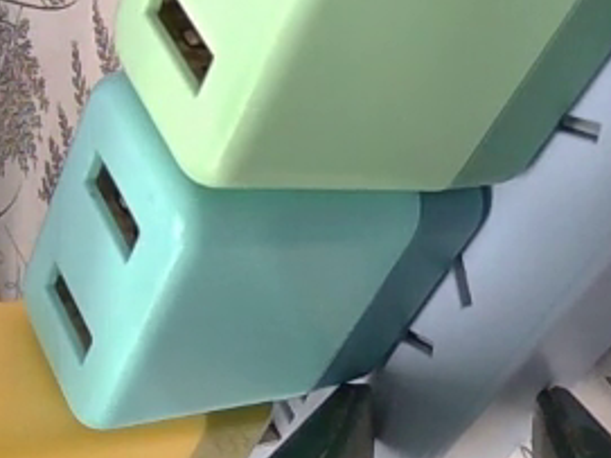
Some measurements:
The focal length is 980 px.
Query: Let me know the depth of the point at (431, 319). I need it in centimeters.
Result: 13.6 cm.
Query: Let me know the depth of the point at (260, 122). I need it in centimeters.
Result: 9.1 cm.
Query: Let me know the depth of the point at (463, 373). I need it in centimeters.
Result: 13.3 cm.
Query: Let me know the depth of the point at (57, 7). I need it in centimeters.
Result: 29.6 cm.
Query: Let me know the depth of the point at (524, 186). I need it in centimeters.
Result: 12.1 cm.
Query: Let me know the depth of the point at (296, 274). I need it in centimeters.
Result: 11.3 cm.
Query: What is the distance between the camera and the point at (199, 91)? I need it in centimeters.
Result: 9.5 cm.
